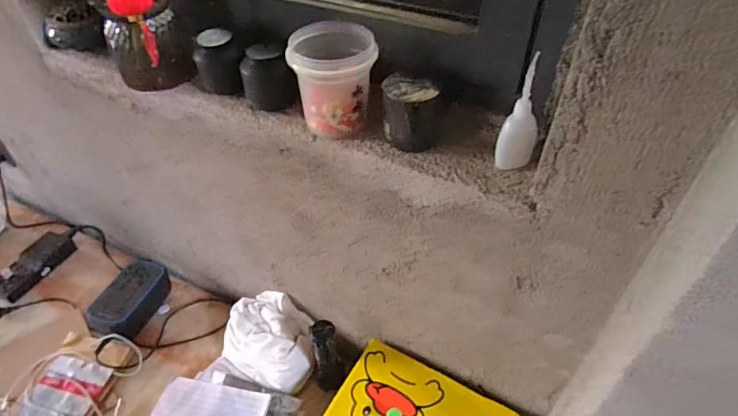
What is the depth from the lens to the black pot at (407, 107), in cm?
51.5
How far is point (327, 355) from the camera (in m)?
0.756
